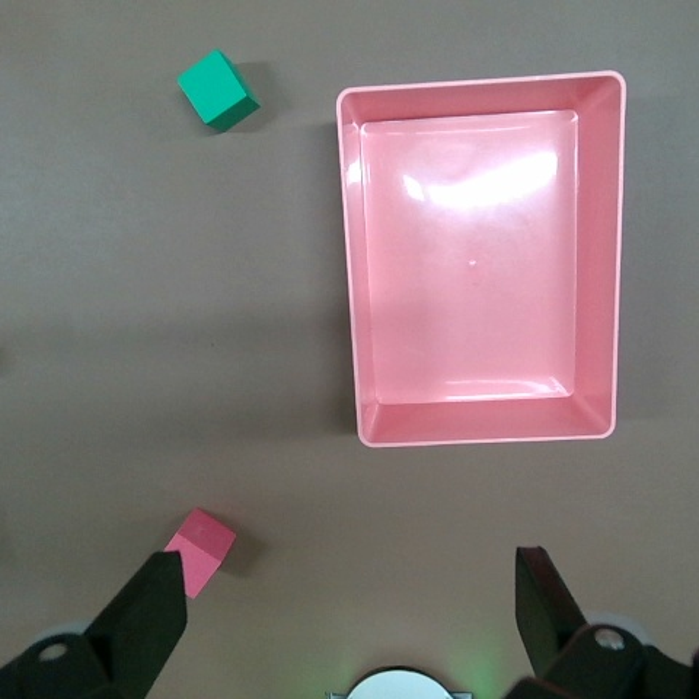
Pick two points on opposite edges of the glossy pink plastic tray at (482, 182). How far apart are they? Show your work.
Real span ~ 32.6 cm
Edges: (480, 82), (501, 440)
Span in the image = sqrt((501 - 480)**2 + (440 - 82)**2) = 359 px
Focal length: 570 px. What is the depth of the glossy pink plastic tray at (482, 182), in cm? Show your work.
Distance from the camera = focal length * real span / span in the image = 570 * 32.6 / 359 = 51.8 cm
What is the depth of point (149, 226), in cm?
60.0
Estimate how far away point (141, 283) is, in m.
0.61
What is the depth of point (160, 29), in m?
0.56
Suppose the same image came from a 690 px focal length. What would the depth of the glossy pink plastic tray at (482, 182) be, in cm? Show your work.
Distance from the camera = focal length * real span / span in the image = 690 * 32.6 / 359 = 62.7 cm
